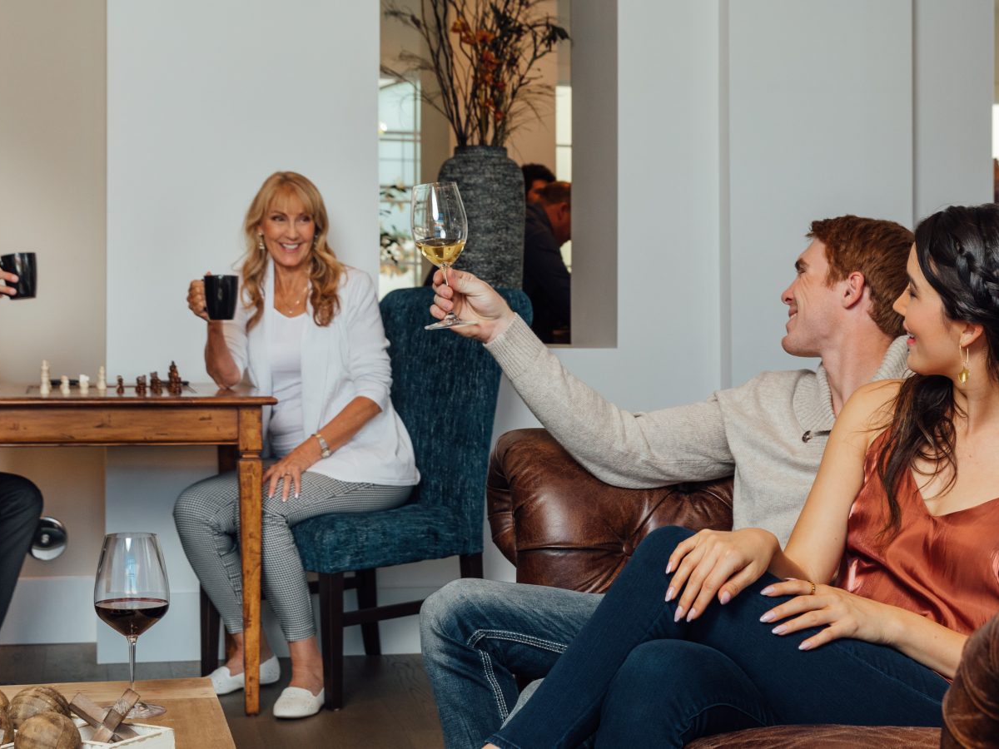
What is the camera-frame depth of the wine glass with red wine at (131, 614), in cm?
159.8
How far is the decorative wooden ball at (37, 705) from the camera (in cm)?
155.1
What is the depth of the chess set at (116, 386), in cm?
306.6
